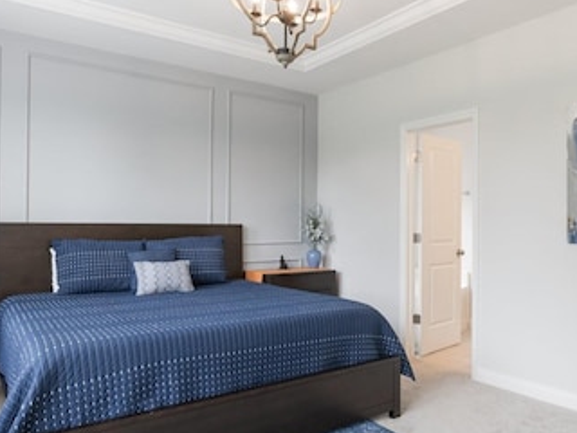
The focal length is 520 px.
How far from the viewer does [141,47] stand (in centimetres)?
424

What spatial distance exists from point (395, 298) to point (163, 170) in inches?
91.2

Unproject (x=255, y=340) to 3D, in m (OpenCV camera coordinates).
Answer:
(-0.15, 0.62, 2.59)

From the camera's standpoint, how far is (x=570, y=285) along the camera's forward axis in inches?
124

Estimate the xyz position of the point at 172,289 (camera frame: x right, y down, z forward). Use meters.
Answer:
(-0.82, 0.53, 3.83)

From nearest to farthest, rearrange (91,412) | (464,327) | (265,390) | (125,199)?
(91,412)
(265,390)
(125,199)
(464,327)

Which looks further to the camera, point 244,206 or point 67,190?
point 244,206

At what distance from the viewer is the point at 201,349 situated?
7.96ft

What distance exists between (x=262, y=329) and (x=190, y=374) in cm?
42

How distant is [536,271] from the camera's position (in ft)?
11.0

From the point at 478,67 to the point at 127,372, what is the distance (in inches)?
124

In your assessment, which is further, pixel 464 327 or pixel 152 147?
pixel 464 327

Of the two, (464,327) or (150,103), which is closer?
(150,103)

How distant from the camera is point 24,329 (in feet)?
8.60

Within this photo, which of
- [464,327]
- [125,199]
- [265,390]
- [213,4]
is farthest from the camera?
[464,327]

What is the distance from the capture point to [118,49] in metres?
4.32

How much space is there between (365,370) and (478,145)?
1.90 m

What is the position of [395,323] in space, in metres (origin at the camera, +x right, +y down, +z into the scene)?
(0.97, 0.95, 4.50)

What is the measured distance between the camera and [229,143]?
16.3ft

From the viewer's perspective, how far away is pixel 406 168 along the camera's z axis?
4.42 m

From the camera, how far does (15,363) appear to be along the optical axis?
97.7 inches

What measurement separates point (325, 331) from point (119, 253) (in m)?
1.90

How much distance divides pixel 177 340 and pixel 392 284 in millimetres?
2585
